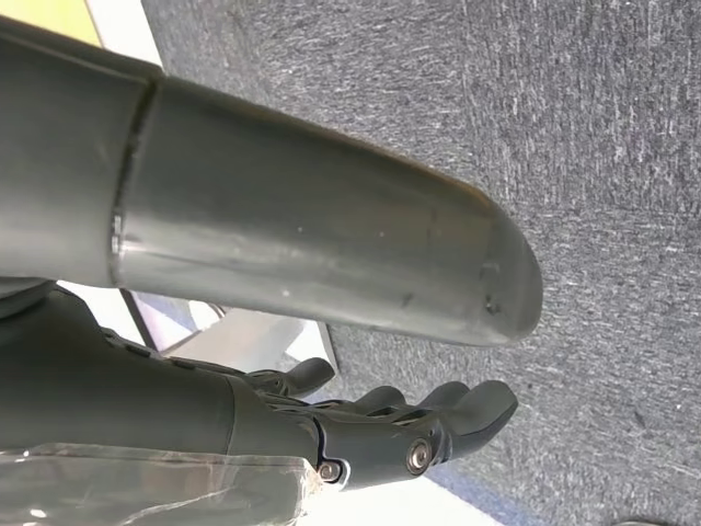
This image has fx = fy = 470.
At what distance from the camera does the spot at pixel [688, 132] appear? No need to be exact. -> 55 centimetres.
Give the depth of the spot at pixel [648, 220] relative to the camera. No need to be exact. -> 63 centimetres.
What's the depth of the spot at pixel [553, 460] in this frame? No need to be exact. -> 97 centimetres.
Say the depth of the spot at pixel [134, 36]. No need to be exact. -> 154 centimetres.
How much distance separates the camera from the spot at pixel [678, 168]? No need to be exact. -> 57 centimetres.
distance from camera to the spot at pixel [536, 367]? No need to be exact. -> 91 centimetres.
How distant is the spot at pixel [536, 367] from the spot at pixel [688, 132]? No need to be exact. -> 51 centimetres.
